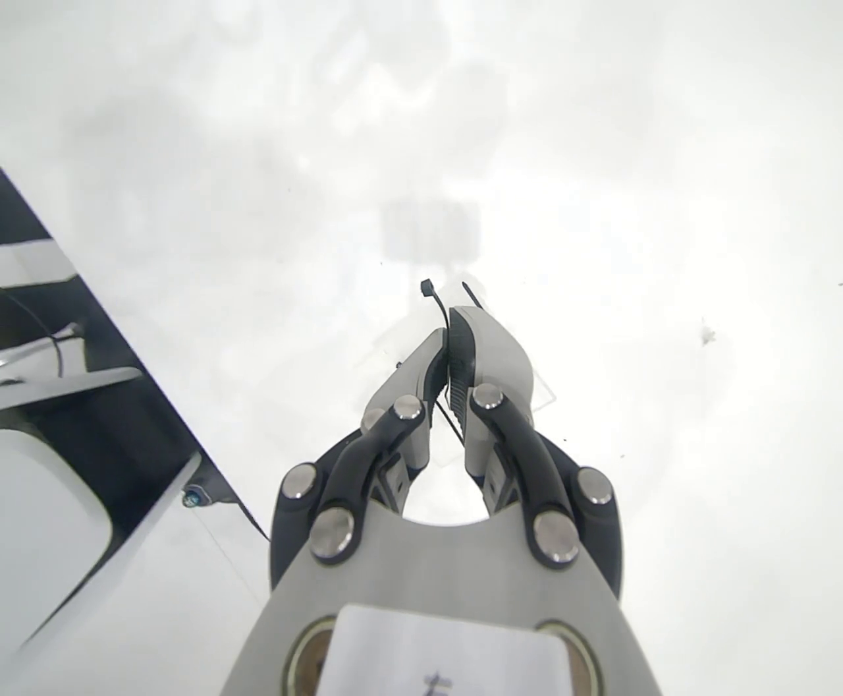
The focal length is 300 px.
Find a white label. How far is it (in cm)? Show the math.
Location: (382, 651)
Endpoints: (328, 650), (566, 650)
Size in the image = 566 - 328 = 238 px
Physical size ~ 3.5 cm
Depth = focal length * physical size / size in the image = 300 * 3.5 / 238 = 4.4 cm
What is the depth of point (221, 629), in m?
1.291
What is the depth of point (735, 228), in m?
0.180
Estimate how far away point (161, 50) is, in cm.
18.9
